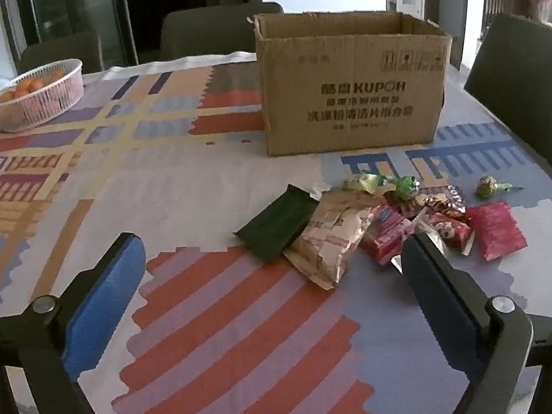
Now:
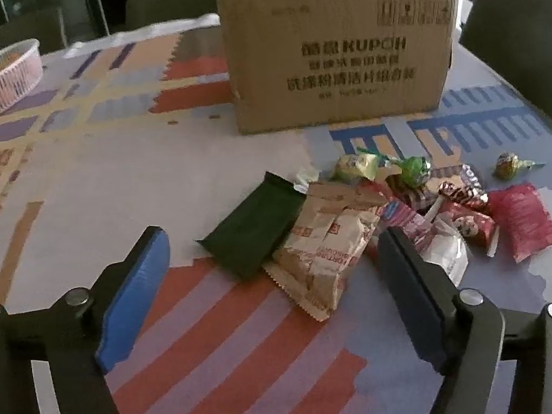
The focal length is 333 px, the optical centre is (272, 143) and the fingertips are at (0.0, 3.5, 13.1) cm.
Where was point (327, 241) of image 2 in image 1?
[333, 231]
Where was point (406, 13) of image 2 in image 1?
[405, 61]
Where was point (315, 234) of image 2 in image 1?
[325, 225]
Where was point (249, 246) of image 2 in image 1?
[273, 237]
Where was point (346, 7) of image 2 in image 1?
[357, 56]
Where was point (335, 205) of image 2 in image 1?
[341, 206]
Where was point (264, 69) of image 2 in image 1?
[290, 104]
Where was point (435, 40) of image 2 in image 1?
[429, 84]
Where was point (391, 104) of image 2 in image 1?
[392, 136]
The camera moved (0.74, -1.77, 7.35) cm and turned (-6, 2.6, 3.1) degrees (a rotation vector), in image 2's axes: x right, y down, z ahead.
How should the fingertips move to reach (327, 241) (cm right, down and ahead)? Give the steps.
In image 1: (333, 231)
Lens distortion: small
Corrected for the turn = (333, 231) rotated by (6, -2.6, -3.1) degrees = (320, 191)
Parallax in y = 191 - 241 = -50 px
Pixels from centre = 191 - 143 = 48 px
Depth = (focal length × move down - pixels from centre × move ahead) / parallax = (333 × (-1.77) - 48 × 7.35) / (-50) = (-589.41 - 352.8) / (-50) = -942.21 / (-50) = 18.8 cm
Right of the camera ≈ 3.2 cm
Down from the camera ≈ 5.8 cm
Offset = (right, down, depth) - fingertips = (3.2, 5.8, 18.8) - (0.0, 3.5, 13.1) = (3.2, 2.3, 5.7) cm
Between the fingers? no
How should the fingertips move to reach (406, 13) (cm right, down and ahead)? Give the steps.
In image 1: (405, 61)
Lens distortion: too large to triangulate
Depth by eye ≈ 26.6 cm
Right of the camera ≈ 12.1 cm
Down from the camera ≈ -11.7 cm
Offset = (right, down, depth) - fingertips = (12.1, -11.7, 26.6) - (0.0, 3.5, 13.1) = (12.1, -15.2, 13.5) cm
Between the fingers? no
